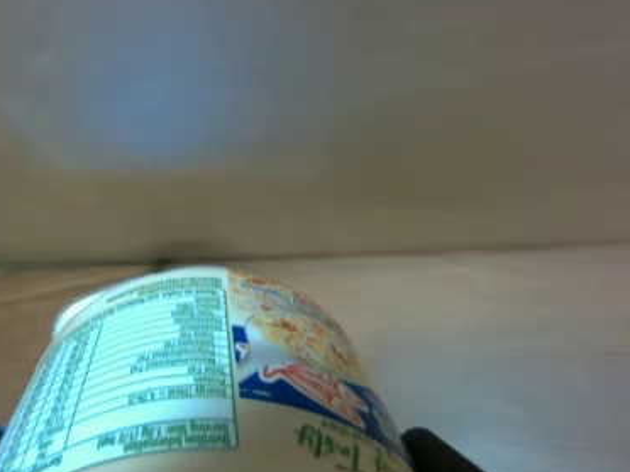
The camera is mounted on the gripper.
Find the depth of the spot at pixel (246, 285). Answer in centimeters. Looks like 9.3 cm.
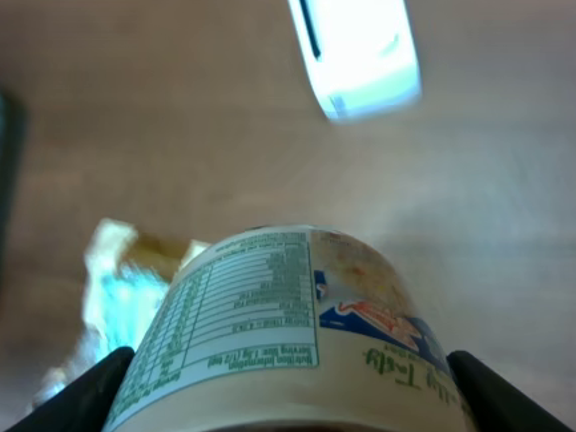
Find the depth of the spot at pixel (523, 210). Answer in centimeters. Looks like 35.6 cm.
